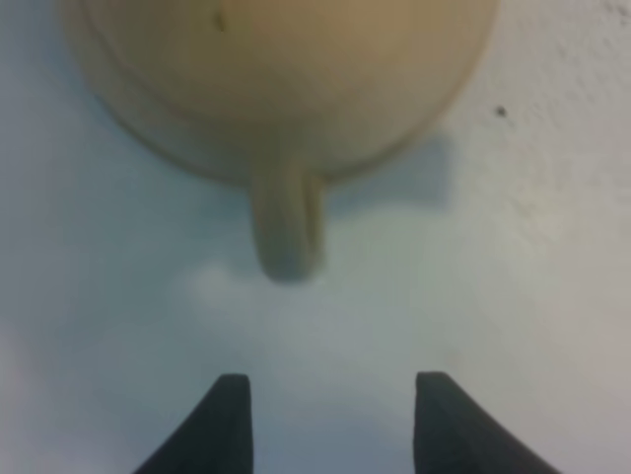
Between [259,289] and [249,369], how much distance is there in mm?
33

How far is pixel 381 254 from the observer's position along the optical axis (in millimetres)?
200

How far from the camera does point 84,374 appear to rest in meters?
0.223

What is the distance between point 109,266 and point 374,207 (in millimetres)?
92

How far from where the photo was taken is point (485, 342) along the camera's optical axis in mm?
207

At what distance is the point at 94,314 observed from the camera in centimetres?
21.2

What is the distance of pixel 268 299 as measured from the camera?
8.23 inches

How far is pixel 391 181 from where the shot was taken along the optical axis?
19.0 cm

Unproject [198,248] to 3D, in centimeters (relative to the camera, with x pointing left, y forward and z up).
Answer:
(3.9, 20.2, -0.5)

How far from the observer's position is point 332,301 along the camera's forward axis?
20.7cm

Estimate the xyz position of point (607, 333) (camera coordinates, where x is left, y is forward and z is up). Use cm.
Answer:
(-9.7, 20.0, -3.3)

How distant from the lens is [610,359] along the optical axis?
0.674 feet

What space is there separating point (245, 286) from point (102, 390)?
0.071 meters

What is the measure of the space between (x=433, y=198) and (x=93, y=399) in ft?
0.480

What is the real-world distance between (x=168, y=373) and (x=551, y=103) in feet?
0.520

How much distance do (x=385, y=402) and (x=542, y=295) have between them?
0.068 m

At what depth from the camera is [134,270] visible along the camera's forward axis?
0.206m

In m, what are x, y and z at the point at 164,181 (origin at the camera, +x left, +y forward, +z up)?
(0.049, 0.195, 0.017)
